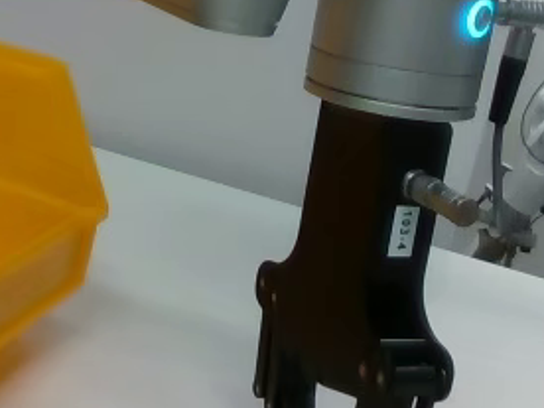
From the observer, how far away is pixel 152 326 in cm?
58.0

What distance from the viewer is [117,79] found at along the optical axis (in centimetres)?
85.4

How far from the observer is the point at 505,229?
2.077 meters

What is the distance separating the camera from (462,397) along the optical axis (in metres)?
0.593

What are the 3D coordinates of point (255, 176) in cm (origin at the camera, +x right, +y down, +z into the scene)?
(-1.2, -2.0, 86.2)

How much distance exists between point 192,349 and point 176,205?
21.3 centimetres

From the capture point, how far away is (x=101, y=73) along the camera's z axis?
0.854 meters

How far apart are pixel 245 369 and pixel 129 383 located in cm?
6.5

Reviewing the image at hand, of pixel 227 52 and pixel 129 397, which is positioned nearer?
pixel 129 397

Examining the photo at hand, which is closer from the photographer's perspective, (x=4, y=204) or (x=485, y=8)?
(x=485, y=8)

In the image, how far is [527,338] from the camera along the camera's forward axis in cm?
69.3

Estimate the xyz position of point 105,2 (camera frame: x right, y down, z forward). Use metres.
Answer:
(-0.117, -0.143, 0.839)

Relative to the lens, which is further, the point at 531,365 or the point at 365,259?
the point at 531,365

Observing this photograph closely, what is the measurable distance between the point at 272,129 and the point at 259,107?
0.060ft

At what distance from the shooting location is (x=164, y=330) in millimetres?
578

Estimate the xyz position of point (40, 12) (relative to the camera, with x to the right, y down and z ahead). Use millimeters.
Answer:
(-166, -138, 847)

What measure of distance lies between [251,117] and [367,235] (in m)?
0.464

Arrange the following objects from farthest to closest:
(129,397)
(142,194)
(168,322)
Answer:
(142,194)
(168,322)
(129,397)

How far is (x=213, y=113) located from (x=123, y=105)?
0.067 metres

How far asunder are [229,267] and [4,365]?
0.669 ft

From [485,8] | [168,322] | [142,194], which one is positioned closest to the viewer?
[485,8]

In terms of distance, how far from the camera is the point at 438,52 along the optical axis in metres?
0.370

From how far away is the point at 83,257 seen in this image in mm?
524
